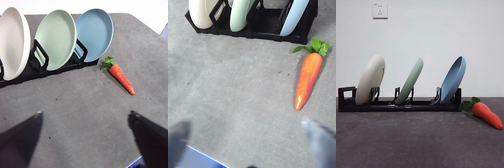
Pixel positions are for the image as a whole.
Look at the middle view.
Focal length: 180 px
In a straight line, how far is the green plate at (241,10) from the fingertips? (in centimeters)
37.9 centimeters
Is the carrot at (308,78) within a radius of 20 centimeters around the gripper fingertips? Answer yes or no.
no
